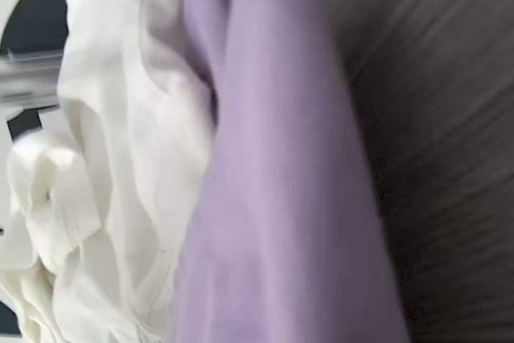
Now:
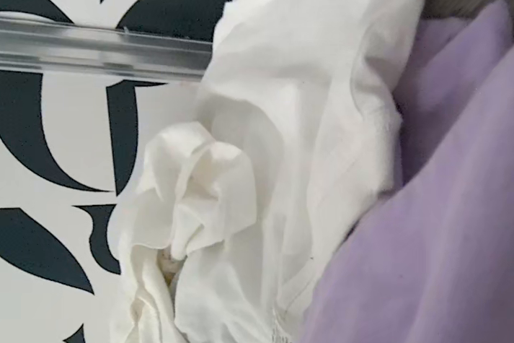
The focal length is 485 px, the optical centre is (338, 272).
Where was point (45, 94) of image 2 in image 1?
out of view
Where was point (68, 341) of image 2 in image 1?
out of view
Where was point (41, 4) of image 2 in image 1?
out of view
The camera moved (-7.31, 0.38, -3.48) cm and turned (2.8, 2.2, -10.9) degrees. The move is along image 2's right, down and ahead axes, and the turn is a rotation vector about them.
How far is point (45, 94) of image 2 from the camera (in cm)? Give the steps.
Same point in image 1: out of view, so can't triangulate
Depth ≈ 49.1 cm
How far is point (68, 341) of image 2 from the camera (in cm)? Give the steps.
Same point in image 1: out of view, so can't triangulate
Depth ≈ 47.6 cm
